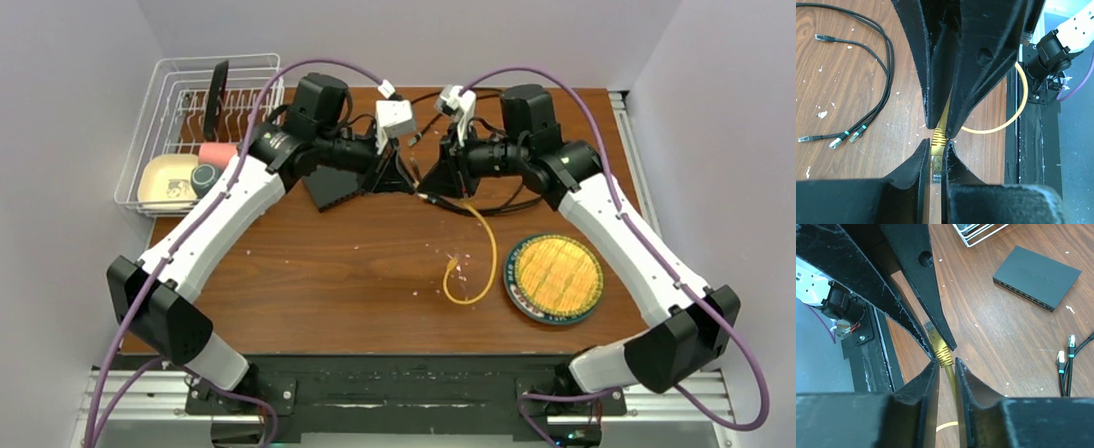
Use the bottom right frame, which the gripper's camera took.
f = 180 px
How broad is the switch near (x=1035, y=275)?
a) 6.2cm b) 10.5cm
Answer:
b)
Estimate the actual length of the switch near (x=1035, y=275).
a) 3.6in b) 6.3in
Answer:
b)
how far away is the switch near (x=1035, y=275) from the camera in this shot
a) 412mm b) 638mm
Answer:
a)
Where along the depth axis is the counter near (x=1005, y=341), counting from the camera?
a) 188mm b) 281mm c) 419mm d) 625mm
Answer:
c)
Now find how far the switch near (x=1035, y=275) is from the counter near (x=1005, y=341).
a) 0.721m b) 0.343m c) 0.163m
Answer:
c)
